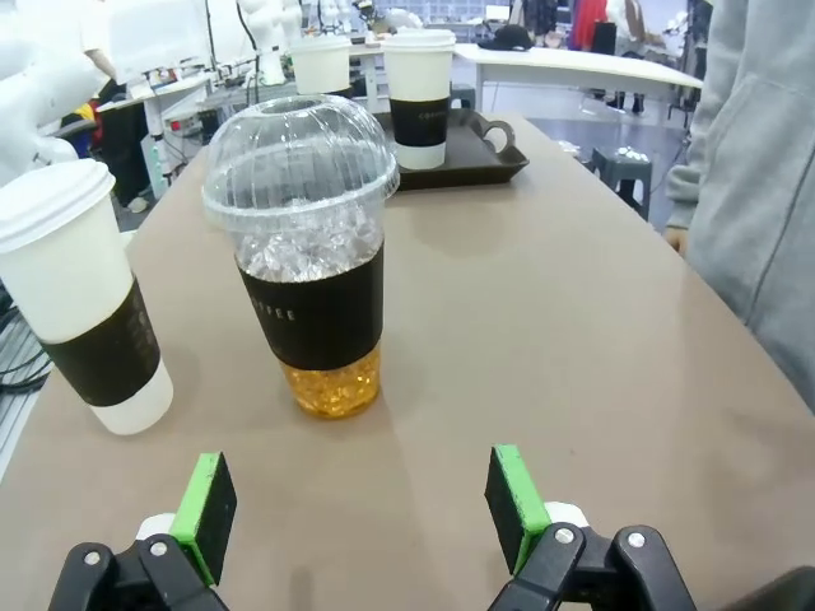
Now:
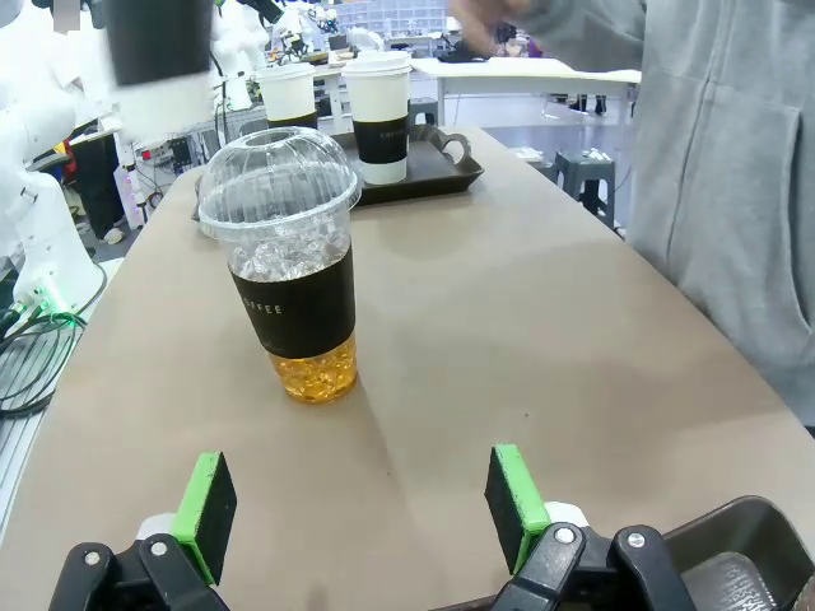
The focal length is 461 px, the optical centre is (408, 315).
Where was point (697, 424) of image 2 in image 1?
[751, 470]
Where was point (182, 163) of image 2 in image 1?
[211, 135]
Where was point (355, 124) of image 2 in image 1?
[393, 102]
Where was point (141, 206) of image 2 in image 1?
[167, 177]
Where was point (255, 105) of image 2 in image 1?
[288, 80]
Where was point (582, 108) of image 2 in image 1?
[619, 106]
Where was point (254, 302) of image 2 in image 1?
[262, 303]
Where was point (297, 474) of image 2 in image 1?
[303, 502]
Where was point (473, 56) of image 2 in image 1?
[513, 45]
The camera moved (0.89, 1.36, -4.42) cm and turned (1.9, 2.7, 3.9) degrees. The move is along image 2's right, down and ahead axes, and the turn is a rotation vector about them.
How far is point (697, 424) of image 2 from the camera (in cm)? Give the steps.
In image 1: (751, 470)
Lens distortion: too large to triangulate
Depth ≈ 26.8 cm
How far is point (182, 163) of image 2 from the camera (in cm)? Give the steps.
In image 1: (211, 135)
Lens distortion: too large to triangulate
Depth ≈ 218.7 cm
